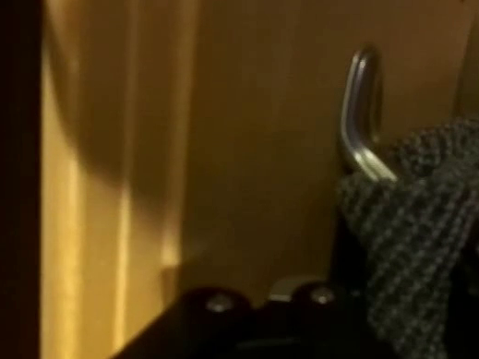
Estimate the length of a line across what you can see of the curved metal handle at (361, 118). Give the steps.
Physical size ≈ 2.9 cm
Edges: (353, 57), (370, 178)
Size in the image = √((370 - 353)² + (178 - 57)²) = 122 px
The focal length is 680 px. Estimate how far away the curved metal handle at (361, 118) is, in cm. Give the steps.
Depth = focal length · physical size / size in the image = 680 · 2.9 / 122 = 16.2 cm
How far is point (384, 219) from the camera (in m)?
0.156
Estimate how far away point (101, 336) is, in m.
0.140
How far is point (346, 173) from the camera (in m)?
0.171
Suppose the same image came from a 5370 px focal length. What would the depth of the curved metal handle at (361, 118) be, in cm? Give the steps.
Depth = focal length · physical size / size in the image = 5370 · 2.9 / 122 = 127.6 cm
